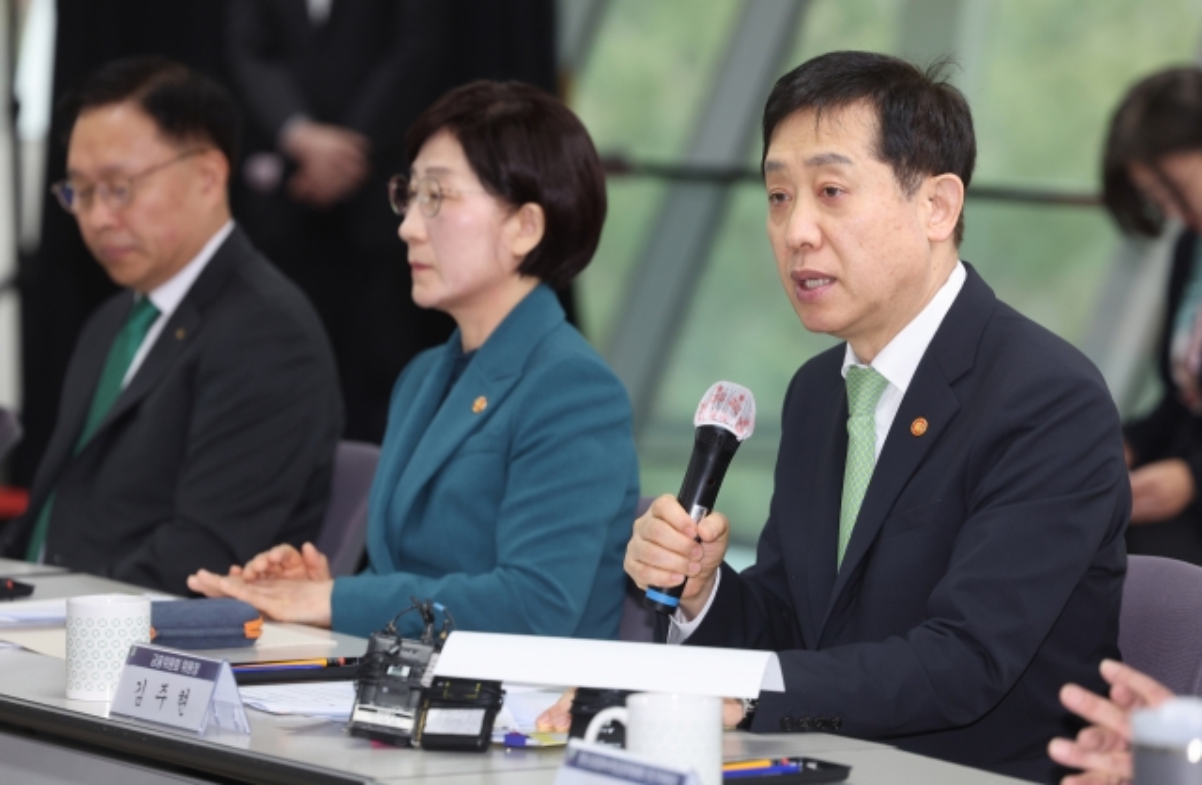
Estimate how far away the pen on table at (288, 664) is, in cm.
560.1
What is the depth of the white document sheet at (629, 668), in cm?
525.3
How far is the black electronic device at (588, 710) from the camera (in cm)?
530.1
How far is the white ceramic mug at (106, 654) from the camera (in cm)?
548.4
